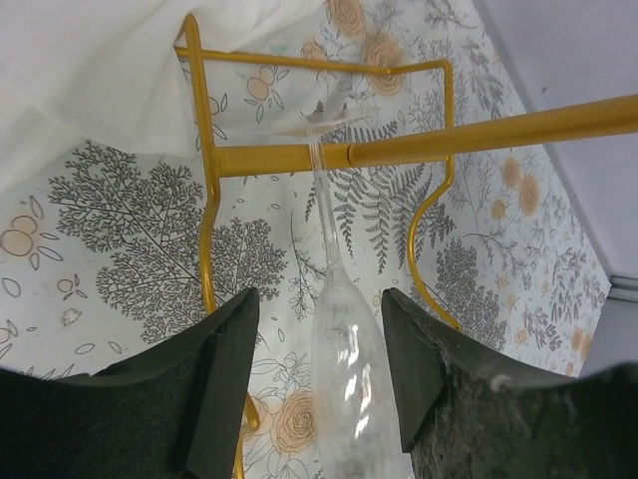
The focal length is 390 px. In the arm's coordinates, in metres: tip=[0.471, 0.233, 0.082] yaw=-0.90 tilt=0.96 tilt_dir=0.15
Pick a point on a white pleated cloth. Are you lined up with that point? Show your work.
White pleated cloth: pixel (92, 70)
Where the gripper would land if it went straight down: (240, 268)
Gap right in the image ≈ -0.070 m
Gap up in the image ≈ 0.081 m
Image right, in the arm's axes = (cos(yaw), sin(yaw)) = (cos(-0.90), sin(-0.90)) = (0.622, -0.783)
Image up, in the arm's axes = (-sin(yaw), cos(yaw)) = (0.783, 0.622)
Move = gap right · image right + gap up · image up = -0.070 · (0.622, -0.783) + 0.081 · (0.783, 0.622) = (0.020, 0.105) m
Goal = tip + move = (0.471, 0.233) + (0.020, 0.105) = (0.491, 0.338) m
Length of the move = √(0.020² + 0.105²) = 0.107 m
Lined up (within 0.02 m)? 0.107 ≥ 0.02, so no
